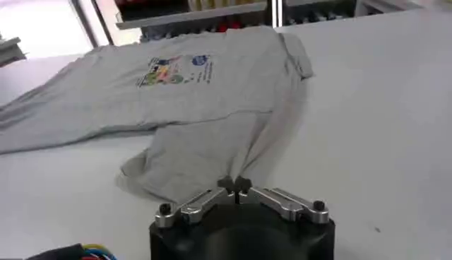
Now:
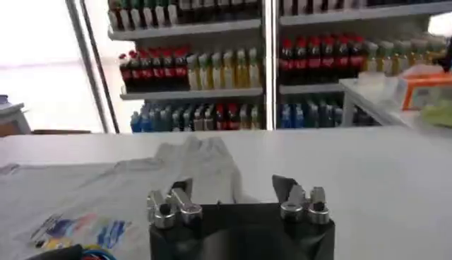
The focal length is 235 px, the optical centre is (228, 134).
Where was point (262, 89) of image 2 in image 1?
[266, 3]
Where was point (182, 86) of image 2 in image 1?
[181, 8]
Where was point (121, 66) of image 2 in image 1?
out of view
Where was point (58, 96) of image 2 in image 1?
[50, 38]
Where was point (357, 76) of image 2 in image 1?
out of view
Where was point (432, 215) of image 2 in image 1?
out of view
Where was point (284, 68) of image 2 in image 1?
out of view
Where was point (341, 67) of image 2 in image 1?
out of view
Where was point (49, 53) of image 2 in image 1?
out of view
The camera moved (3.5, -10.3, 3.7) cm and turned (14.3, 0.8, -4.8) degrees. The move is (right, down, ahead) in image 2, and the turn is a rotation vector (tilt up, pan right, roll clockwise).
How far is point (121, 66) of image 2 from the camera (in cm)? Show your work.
Match in image 1: out of view, so can't triangulate
Estimated depth ≈ 142.0 cm
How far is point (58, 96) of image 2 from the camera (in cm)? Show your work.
Match in image 1: (50, 38)
Lens distortion: small
With the camera's turn undone = (50, 38) rotated by (-14.3, -0.8, 4.8) degrees = (64, 87)
Shift in y = 87 − 96 = -9 px, too small to triangulate
Estimated depth ≈ 230.9 cm
